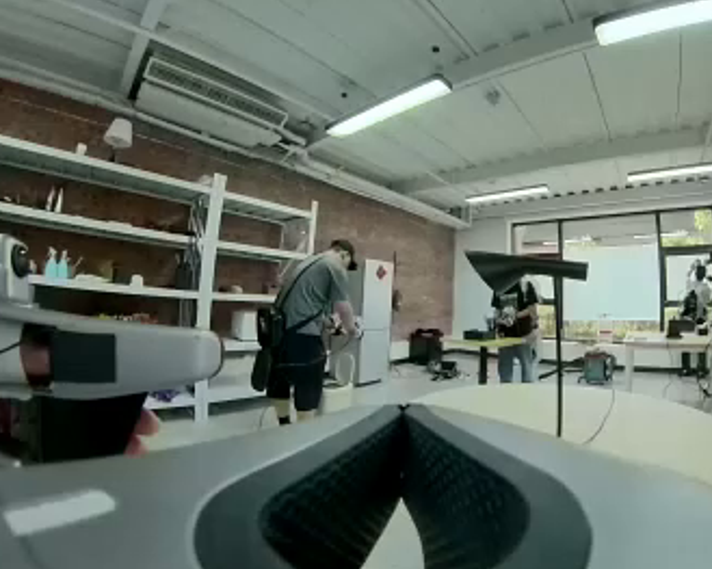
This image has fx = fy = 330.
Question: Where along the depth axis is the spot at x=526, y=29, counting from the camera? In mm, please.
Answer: About 1339 millimeters.

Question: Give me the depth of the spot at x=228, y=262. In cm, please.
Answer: About 277.8 centimeters.

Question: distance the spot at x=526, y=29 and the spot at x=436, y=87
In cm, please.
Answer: About 64.2 centimeters.

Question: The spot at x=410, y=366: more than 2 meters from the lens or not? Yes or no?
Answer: Yes.

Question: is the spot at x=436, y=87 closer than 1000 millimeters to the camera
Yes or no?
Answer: No.

